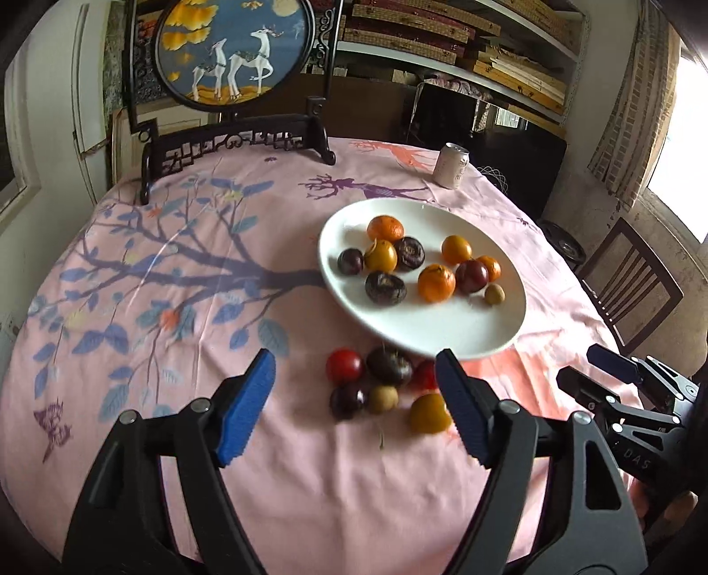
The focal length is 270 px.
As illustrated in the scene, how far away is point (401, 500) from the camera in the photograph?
0.152m

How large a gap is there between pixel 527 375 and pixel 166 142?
0.657 m

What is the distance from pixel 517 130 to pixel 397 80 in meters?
0.652

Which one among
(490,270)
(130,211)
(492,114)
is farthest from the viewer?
(492,114)

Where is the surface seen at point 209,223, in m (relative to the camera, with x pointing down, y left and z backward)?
(-0.080, 0.201, -0.337)

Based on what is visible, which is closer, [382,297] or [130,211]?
[382,297]

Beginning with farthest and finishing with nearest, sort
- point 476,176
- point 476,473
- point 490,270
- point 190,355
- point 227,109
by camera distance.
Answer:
1. point 476,176
2. point 227,109
3. point 490,270
4. point 190,355
5. point 476,473

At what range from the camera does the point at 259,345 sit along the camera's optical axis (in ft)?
0.749

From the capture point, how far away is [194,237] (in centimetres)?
31.2

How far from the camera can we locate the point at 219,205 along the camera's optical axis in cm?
36.6

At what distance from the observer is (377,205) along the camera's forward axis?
0.367 m

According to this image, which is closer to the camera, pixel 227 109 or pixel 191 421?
pixel 191 421

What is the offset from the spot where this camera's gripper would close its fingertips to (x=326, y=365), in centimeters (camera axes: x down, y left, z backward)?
(3.3, 2.2, -7.9)

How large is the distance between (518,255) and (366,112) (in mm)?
982

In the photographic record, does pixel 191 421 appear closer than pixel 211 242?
Yes

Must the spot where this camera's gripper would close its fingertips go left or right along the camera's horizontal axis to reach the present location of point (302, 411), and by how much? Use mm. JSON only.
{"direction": "left", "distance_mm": 40}

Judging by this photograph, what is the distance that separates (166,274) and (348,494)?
0.290 meters

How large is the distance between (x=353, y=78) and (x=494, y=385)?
1217mm

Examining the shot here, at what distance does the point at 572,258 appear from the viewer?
3.467 ft

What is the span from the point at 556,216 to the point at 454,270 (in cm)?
155.1

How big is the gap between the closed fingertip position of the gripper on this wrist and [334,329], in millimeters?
125

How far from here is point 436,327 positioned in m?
0.267

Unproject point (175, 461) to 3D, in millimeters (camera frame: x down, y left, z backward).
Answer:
(137, 136, -139)

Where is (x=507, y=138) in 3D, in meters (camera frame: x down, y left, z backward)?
(-0.718, -0.775, -1.075)

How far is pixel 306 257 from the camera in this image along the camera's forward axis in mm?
311

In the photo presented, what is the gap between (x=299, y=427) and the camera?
18.4cm

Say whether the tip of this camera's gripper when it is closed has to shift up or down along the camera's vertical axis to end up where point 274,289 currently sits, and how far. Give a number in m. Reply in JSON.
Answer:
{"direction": "up", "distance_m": 0.026}
